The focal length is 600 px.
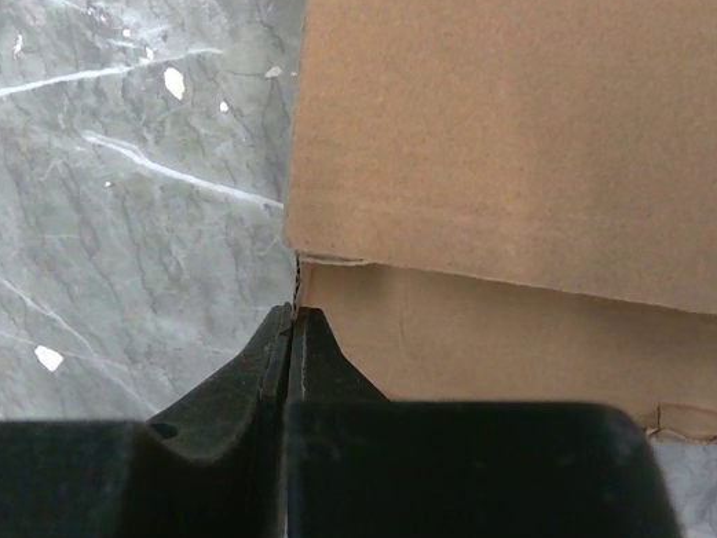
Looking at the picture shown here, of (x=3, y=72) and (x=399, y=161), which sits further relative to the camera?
(x=3, y=72)

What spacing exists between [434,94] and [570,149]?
0.085ft

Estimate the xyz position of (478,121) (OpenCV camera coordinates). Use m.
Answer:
(0.021, -0.026, 0.107)

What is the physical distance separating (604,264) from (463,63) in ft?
0.146

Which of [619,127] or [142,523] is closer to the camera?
[142,523]

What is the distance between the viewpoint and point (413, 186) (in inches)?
4.31

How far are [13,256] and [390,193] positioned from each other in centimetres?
14.1

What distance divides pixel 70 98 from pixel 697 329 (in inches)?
7.26

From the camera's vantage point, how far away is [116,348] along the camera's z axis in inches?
7.79

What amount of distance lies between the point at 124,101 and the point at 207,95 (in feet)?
0.081

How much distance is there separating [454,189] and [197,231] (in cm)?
9.8

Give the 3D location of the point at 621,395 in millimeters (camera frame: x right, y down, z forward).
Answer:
(71, 34, 168)

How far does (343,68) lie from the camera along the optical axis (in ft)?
0.347

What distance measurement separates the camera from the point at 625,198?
0.109 metres

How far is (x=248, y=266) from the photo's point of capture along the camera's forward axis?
0.604ft

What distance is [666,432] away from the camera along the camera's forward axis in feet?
0.559

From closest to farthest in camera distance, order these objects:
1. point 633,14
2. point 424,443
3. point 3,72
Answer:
point 424,443, point 633,14, point 3,72

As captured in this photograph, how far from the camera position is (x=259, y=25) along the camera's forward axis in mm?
157

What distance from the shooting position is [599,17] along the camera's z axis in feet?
0.336

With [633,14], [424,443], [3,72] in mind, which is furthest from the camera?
[3,72]

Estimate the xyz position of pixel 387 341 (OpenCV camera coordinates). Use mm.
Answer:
(8, 21, 172)

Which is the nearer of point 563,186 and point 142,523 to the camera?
point 142,523

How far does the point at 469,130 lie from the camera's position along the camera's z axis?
0.107m
